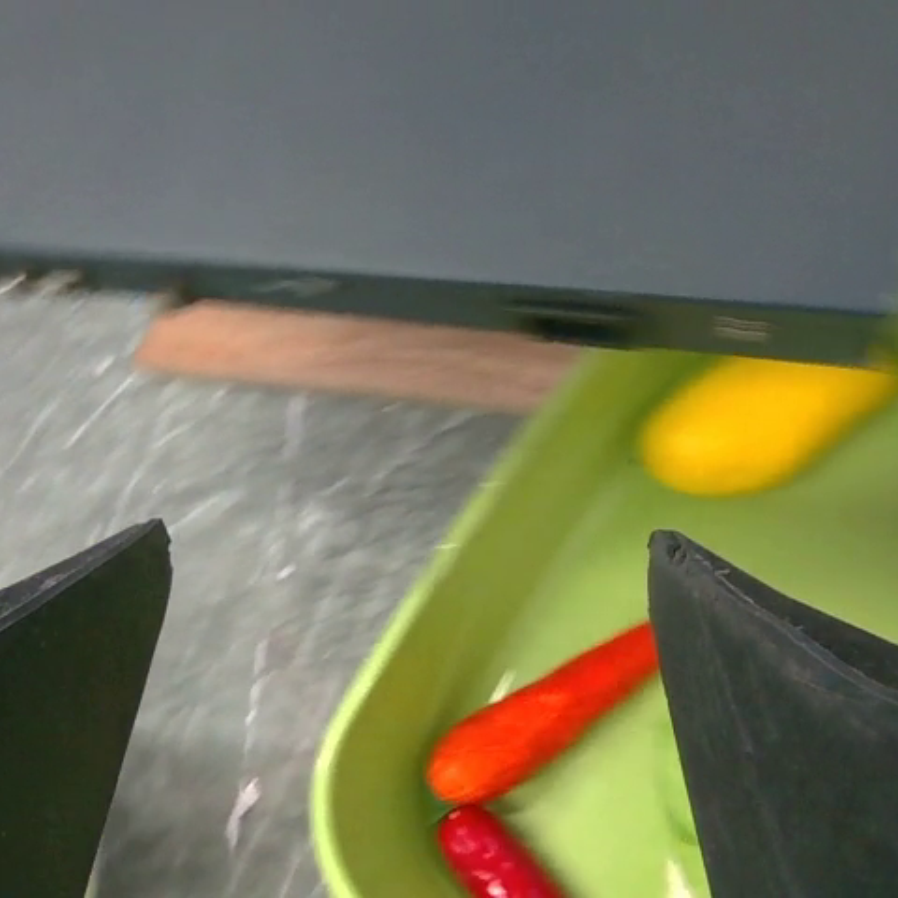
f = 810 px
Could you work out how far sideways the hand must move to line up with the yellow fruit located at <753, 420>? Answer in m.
Maybe 0.150 metres to the right.
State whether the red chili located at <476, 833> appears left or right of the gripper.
From what I can see, right.
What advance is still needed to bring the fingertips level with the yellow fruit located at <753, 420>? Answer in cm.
Approximately 16.4 centimetres.
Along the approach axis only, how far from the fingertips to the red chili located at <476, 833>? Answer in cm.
About 1.8 centimetres, forward only.
